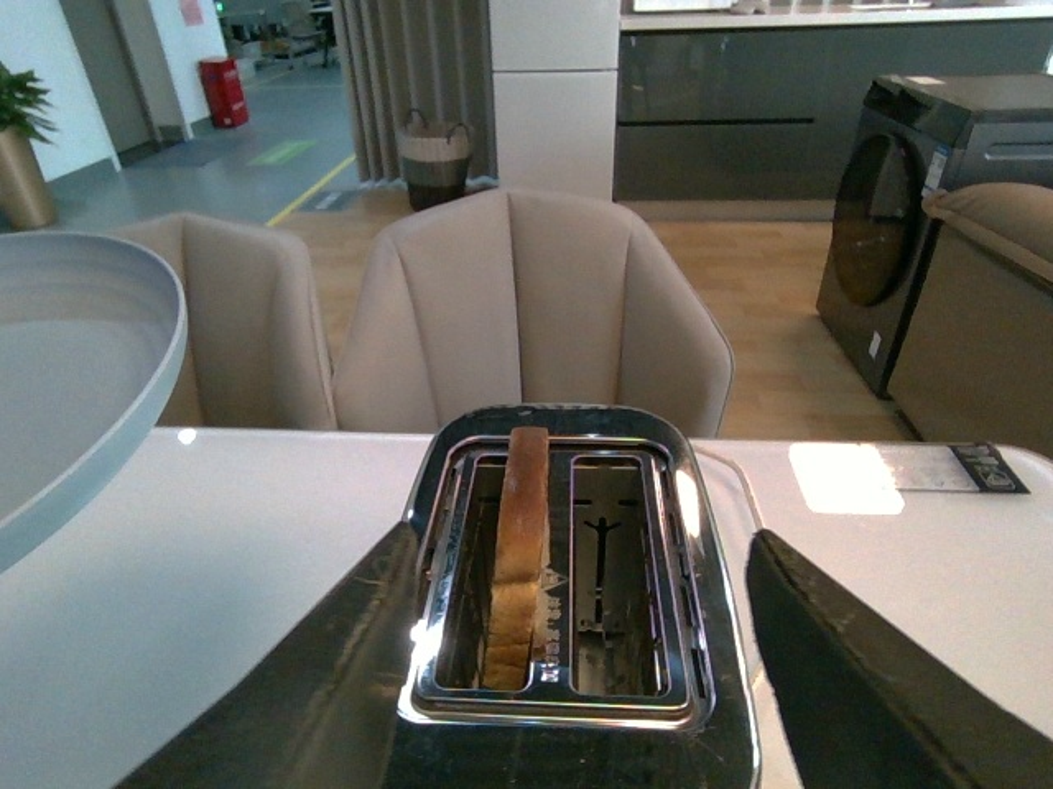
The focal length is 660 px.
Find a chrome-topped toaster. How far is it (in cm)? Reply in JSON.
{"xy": [568, 699], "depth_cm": 24.1}
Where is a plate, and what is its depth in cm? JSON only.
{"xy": [68, 377], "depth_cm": 25.1}
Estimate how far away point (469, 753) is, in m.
0.226
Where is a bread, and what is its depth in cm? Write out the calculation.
Location: (520, 551)
Edges: (495, 555), (541, 560)
Span in pixels = √((541 - 495)² + (560 - 555)²) = 46 px
Real span ≈ 1.9 cm
Distance from the camera = focal length · real span / span in pixels = 660 · 1.9 / 46 = 27.3 cm
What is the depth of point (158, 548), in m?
0.580
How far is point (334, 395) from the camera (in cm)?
76.1
